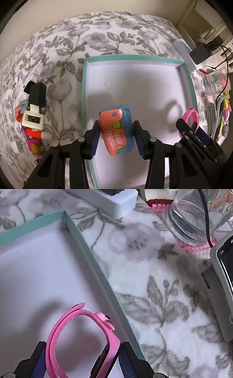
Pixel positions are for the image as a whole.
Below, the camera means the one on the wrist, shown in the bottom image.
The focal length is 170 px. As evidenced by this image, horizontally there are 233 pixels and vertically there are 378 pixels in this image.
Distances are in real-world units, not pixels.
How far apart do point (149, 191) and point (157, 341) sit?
228 mm

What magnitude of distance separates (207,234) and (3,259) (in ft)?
0.765

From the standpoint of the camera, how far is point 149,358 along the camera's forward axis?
14.6 centimetres

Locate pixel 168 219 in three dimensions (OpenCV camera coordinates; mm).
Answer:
(83, -98, 234)

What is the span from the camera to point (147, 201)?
24.5 cm

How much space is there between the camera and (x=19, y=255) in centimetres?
16.5

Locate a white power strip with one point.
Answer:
[102,194]

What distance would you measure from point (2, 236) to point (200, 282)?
0.784ft

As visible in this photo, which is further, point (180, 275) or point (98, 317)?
point (180, 275)

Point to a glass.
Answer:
[198,204]

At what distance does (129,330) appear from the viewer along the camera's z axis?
12.8 cm

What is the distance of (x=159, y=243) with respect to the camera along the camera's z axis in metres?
0.204

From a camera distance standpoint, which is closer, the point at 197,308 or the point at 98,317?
the point at 98,317

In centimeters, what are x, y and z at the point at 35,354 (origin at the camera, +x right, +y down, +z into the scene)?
(-4.8, 4.3, 8.4)

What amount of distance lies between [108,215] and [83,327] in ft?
0.492

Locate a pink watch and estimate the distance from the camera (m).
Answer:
(82, 354), 0.136 m

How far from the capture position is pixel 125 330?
0.443 feet

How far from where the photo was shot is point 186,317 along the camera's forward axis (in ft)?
0.556

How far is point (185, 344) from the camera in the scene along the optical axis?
158 millimetres

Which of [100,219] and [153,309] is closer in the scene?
[153,309]
